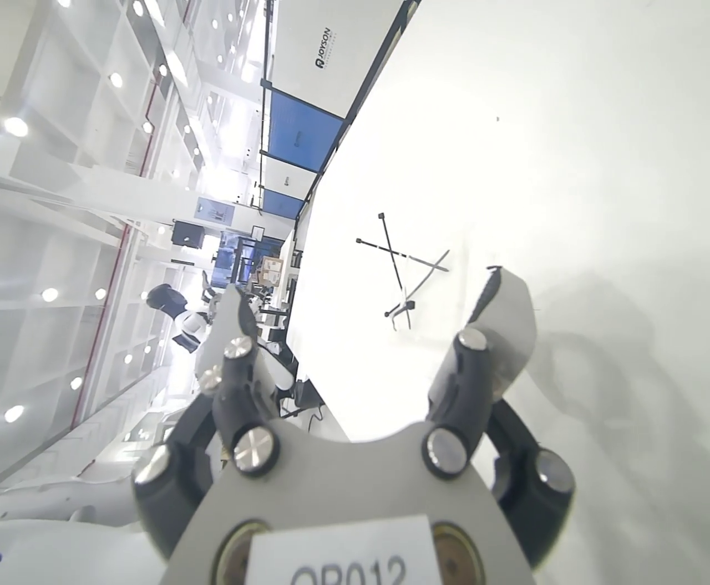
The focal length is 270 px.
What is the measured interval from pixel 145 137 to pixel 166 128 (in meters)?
0.536

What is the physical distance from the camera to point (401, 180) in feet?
0.954

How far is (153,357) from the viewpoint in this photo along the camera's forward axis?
6340 mm

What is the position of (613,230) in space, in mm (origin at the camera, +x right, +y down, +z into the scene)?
(100, -19, 98)

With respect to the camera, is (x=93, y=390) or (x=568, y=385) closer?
(x=568, y=385)

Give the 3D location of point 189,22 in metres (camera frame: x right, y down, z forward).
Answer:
(-3.993, -6.035, 5.743)

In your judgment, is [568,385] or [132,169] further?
[132,169]

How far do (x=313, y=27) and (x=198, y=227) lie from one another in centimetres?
442.8

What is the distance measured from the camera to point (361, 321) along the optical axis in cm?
31.6

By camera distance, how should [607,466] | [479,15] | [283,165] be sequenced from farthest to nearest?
1. [283,165]
2. [479,15]
3. [607,466]

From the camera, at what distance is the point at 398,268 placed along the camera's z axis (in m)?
0.257

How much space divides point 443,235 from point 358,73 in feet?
10.120

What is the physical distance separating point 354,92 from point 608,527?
3.384m

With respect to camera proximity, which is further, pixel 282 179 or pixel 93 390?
pixel 93 390

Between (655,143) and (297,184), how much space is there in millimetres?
4824

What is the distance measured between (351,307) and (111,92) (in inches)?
310.09

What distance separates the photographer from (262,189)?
4696mm

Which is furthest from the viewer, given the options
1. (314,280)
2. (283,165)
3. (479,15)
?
(283,165)

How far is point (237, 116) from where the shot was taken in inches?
252.35

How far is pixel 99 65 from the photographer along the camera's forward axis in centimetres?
460.0

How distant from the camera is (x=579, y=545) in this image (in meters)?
0.088

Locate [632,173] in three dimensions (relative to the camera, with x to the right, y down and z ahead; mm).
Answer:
(105, -41, 96)

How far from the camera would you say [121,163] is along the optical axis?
17.675 feet
